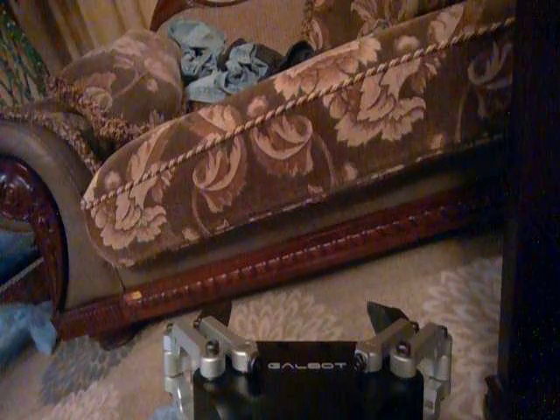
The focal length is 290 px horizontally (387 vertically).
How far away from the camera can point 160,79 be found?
86.6 cm

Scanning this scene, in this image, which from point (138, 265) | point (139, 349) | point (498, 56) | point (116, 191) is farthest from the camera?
point (139, 349)

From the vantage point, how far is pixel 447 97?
1.861 ft

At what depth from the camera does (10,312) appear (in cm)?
105.5

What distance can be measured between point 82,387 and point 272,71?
1057mm

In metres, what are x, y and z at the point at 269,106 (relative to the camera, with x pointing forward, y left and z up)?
(0.614, 0.030, 0.179)

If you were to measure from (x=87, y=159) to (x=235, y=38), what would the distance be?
0.820 meters

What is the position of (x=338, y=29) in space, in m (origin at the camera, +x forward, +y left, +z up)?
(1.070, -0.206, 0.531)

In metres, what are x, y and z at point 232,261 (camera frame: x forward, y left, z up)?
(0.814, 0.147, -0.095)

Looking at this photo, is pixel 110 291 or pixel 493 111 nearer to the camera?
pixel 493 111

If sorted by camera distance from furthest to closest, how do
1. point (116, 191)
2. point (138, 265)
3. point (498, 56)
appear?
point (138, 265) → point (116, 191) → point (498, 56)

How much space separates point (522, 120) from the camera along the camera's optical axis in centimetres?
31.9

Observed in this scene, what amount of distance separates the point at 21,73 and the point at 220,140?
1697 millimetres

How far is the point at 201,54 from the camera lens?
1251 millimetres

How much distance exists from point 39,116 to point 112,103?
0.176m

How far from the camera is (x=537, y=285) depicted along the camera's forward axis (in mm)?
361

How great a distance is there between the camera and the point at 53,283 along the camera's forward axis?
0.843m

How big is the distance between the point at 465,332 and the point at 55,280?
43.34 inches

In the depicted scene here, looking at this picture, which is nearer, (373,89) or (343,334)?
(373,89)

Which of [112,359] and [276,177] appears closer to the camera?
[276,177]

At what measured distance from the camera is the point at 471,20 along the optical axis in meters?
0.559

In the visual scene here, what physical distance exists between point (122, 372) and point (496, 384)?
37.29 inches

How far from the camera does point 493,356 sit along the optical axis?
0.559 metres
